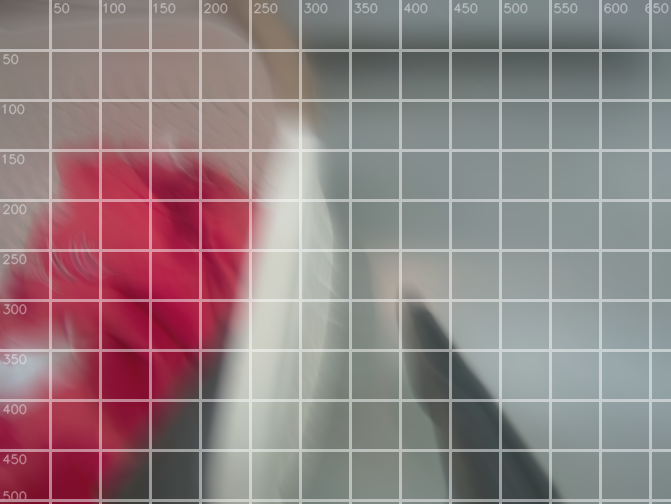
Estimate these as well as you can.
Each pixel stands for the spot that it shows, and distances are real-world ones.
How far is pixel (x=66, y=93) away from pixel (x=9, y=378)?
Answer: 12.1 centimeters
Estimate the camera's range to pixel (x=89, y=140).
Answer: 16.7 centimeters
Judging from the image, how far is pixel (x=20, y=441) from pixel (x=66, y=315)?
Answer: 5.0 centimeters
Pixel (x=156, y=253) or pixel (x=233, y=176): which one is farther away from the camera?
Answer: pixel (x=233, y=176)
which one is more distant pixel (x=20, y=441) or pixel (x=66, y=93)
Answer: pixel (x=66, y=93)
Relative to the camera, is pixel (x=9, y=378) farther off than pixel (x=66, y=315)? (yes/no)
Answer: no
